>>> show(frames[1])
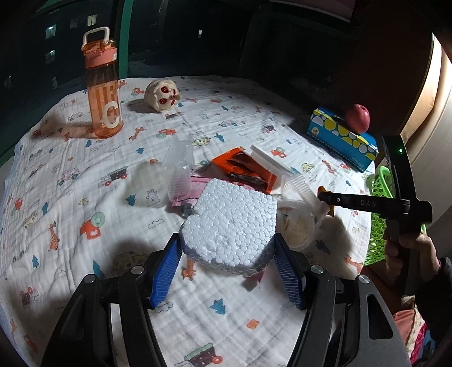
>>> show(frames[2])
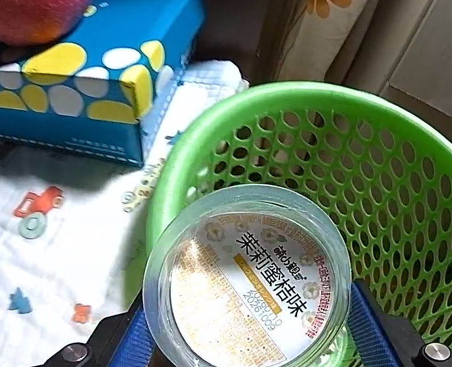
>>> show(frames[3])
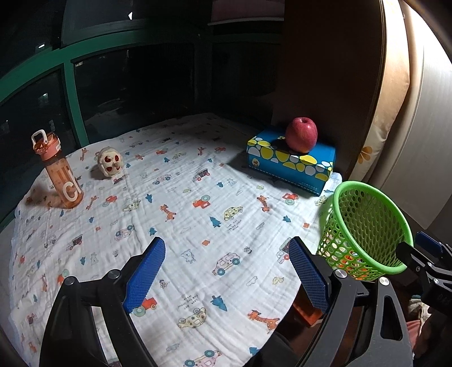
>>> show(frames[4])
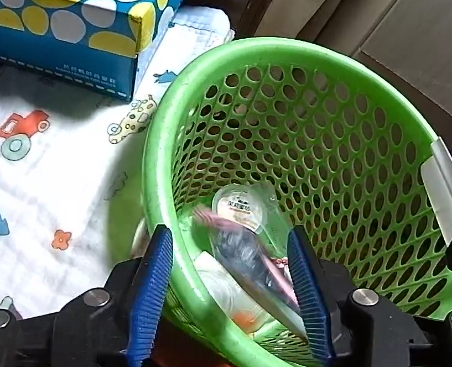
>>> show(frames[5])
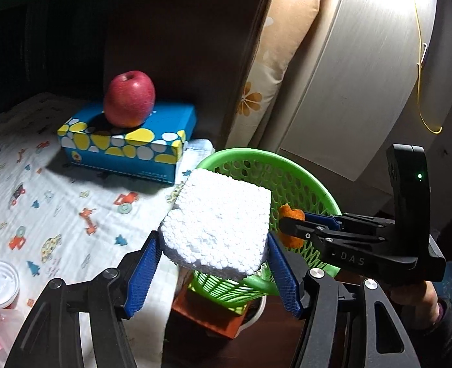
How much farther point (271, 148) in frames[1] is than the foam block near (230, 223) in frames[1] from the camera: 25 centimeters.
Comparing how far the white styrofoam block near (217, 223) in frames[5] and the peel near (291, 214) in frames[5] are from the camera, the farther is the peel.
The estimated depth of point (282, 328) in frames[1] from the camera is 14 centimeters.
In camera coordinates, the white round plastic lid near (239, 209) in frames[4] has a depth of 40 centimeters.
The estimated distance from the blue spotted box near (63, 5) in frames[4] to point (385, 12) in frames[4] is 51 centimeters.
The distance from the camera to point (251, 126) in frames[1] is 42 centimeters.
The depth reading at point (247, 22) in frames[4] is 34 centimeters.
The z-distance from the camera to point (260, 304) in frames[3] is 22 centimeters.
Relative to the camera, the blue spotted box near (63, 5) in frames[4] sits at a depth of 16 centimeters.
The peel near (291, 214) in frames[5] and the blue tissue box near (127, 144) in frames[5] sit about 24 centimeters from each other.
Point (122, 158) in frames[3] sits 46 centimeters from the camera.
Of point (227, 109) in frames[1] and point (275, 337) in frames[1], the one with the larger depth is point (227, 109) in frames[1].
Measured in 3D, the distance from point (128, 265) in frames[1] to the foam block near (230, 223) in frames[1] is 14 centimeters.
